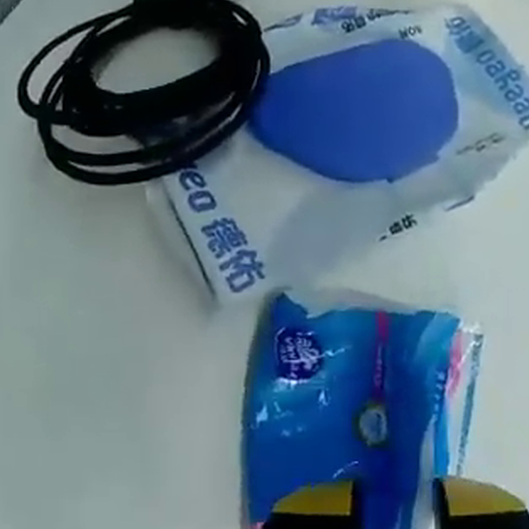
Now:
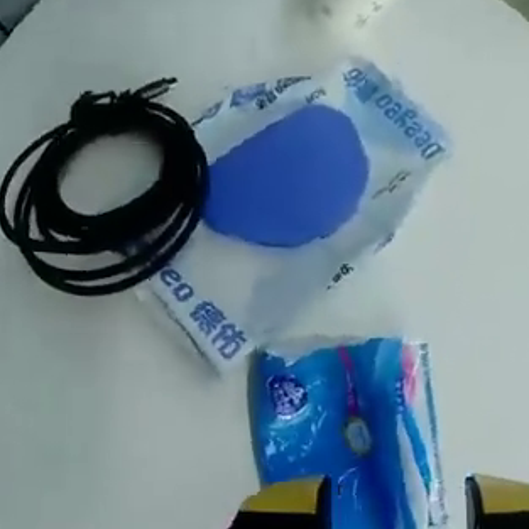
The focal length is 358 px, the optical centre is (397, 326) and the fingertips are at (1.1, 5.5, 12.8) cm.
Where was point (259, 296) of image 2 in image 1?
[295, 228]
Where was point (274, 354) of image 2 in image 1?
[294, 300]
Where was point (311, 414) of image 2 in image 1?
[323, 386]
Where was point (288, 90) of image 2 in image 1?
[380, 19]
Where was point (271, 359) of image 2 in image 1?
[288, 305]
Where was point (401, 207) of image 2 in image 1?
[488, 169]
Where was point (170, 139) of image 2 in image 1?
[232, 34]
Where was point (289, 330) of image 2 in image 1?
[323, 277]
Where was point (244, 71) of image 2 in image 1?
out of view
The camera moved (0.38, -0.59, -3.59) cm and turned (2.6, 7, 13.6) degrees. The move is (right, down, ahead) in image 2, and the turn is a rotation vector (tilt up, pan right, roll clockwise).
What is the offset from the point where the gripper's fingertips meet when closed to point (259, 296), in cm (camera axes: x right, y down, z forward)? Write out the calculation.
In image 1: (295, 228)
Lens distortion: small
Corrected for the turn = (295, 228) rotated by (-2.6, -7, -13.6) degrees = (228, 274)
Shift in x = 228 - 259 = -31 px
Pixels from centre = 228 - 397 = -169 px
Depth = (focal length * move right - pixels from centre * move ahead) / shift = (358 * 0.38 - (-169) * (-3.59)) / (-31) = (136.04 - 606.71) / (-31) = -470.67 / (-31) = 15.2 cm
Right of the camera ≈ -6.2 cm
Down from the camera ≈ -1.3 cm
From the fingertips = (right, down, depth) - fingertips = (-6.2, -1.3, 15.2) - (1.1, 5.5, 12.8) = (-7.3, -6.8, 2.4) cm
Between the fingers? no
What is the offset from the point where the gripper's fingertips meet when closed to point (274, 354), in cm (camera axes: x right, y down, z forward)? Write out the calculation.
In image 1: (294, 300)
Lens distortion: too large to triangulate
Estimated depth ≈ 15.8 cm
Right of the camera ≈ -5.7 cm
Down from the camera ≈ 1.3 cm
From the fingertips = (right, down, depth) - fingertips = (-5.7, 1.3, 15.8) - (1.1, 5.5, 12.8) = (-6.8, -4.2, 3.0) cm
Between the fingers? no
